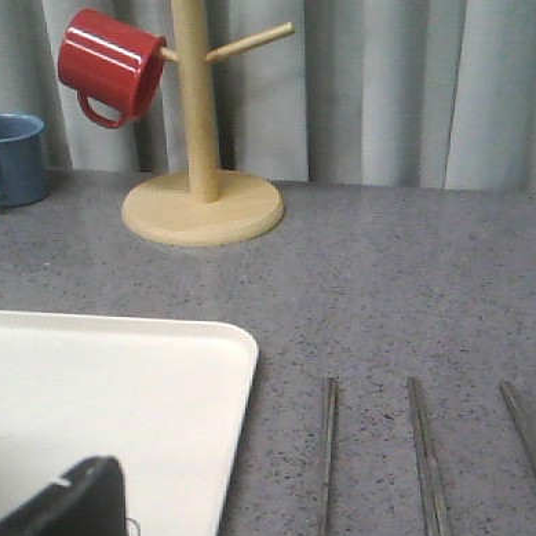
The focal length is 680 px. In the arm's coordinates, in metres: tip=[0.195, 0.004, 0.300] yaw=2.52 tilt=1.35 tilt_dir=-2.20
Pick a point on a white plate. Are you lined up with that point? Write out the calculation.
White plate: at (31, 393)
Going straight down, the gripper lands: below the picture
Error right in the picture: about -0.195 m
Error up in the picture: about 0.249 m
Picture right, in the arm's axes = (cos(yaw), sin(yaw)) = (cos(2.52), sin(2.52)) = (-0.813, 0.582)
Picture up, in the arm's axes = (-sin(yaw), cos(yaw)) = (-0.582, -0.813)
Move = error right * picture right + error up * picture up = -0.195 * (-0.813, 0.582) + 0.249 * (-0.582, -0.813) = (0.014, -0.316) m
Goal = tip + move = (0.195, 0.004) + (0.014, -0.316) = (0.209, -0.312) m
Length of the move = sqrt(0.014^2 + (-0.316)^2) = 0.316 m
Lined up (within 0.02 m)? 0.316 >= 0.02, so no
